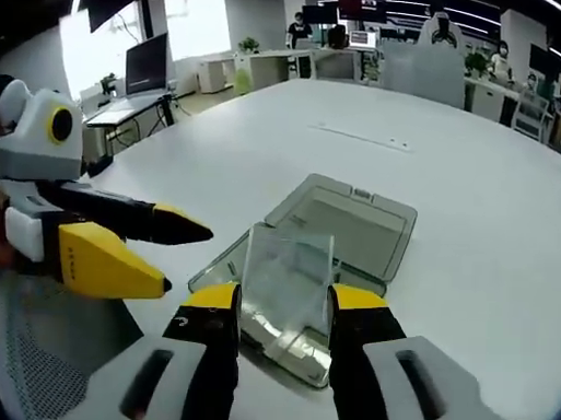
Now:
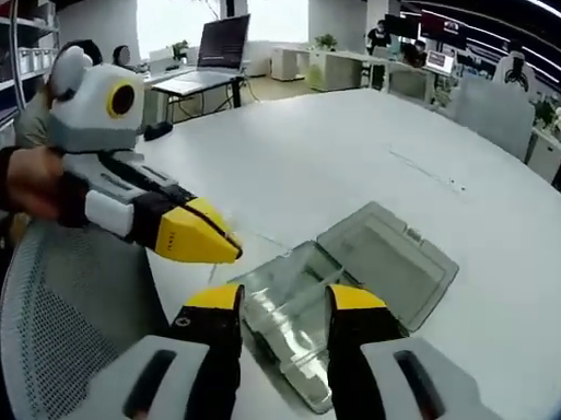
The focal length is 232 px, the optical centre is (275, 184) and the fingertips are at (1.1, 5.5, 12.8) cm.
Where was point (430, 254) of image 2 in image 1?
[384, 207]
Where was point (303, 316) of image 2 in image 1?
[274, 301]
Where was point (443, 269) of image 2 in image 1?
[402, 218]
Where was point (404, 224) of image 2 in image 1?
[348, 186]
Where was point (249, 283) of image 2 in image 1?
[214, 278]
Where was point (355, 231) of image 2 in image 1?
[304, 205]
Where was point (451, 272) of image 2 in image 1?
[410, 218]
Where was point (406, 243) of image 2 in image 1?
[357, 204]
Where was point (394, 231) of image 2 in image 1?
[341, 195]
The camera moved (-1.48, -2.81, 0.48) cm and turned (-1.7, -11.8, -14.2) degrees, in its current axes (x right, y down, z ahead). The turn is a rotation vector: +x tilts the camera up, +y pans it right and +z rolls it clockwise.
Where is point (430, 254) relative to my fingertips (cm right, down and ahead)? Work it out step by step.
In image 1: (384, 207)
Lens distortion: too large to triangulate
Estimated depth ≈ 24.1 cm
Right of the camera ≈ 20.0 cm
Down from the camera ≈ 9.1 cm
Offset = (right, down, depth) - fingertips = (20.0, 9.1, 24.1) - (1.1, 5.5, 12.8) = (18.9, 3.6, 11.3) cm
Is that point where the fingertips would close? no
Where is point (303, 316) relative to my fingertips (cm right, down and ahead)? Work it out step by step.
In image 1: (274, 301)
Lens distortion: too large to triangulate
Estimated depth ≈ 22.9 cm
Right of the camera ≈ 3.1 cm
Down from the camera ≈ 14.9 cm
Offset = (right, down, depth) - fingertips = (3.1, 14.9, 22.9) - (1.1, 5.5, 12.8) = (2.0, 9.4, 10.1) cm
Is that point where the fingertips would close? no
